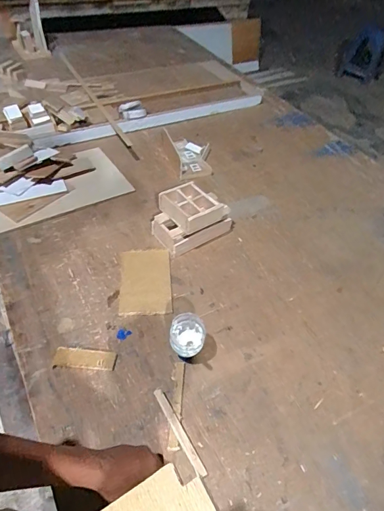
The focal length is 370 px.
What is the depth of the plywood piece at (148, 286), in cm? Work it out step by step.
Edge pixels: (145, 250), (145, 315)
Actual size ~ 15.0 cm
Size in the image = 315 - 250 = 65 px
Distance from the camera = focal length * actual size / size in the image = 370 * 15.0 / 65 = 85.4 cm
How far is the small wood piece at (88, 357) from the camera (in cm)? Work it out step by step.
Edge pixels: (53, 357), (116, 360)
Actual size ~ 12.1 cm
Size in the image = sqrt((116 - 53)**2 + (360 - 357)**2) = 63 px
Distance from the camera = focal length * actual size / size in the image = 370 * 12.1 / 63 = 71.1 cm
